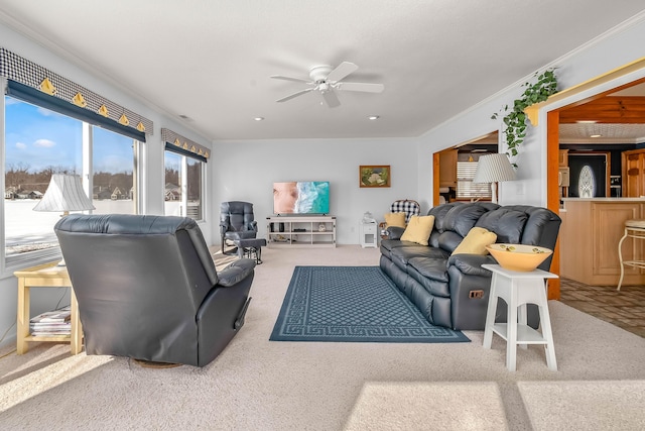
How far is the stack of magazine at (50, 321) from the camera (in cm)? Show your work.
Endpoints: (29, 322), (70, 322)
Real span ≈ 28.9 cm
Span in the image = 70 − 29 = 41 px
Focal length ≈ 300 px
Distance = focal length × real span / span in the image = 300 × 28.9 / 41 = 211.5 cm
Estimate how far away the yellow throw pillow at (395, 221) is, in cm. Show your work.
Endpoints: (384, 220), (405, 220)
Real span ≈ 41.3 cm
Span in the image = 405 − 384 = 21 px
Distance = focal length × real span / span in the image = 300 × 41.3 / 21 = 590.0 cm
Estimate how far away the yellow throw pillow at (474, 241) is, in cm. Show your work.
Endpoints: (451, 255), (496, 234)
Real span ≈ 41.5 cm
Span in the image = √((496 − 451)² + (255 − 234)²) = 50 px
Distance = focal length × real span / span in the image = 300 × 41.5 / 50 = 249.0 cm
